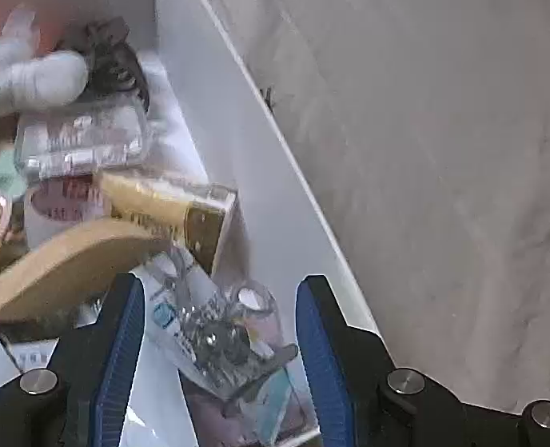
| depth to the spot at (75, 225) (mm) | 211 |
| distant one of the spot at (485, 11), the spot at (186, 249) | spot at (485, 11) |
| estimated depth of the spot at (520, 401) (mm) | 280 |
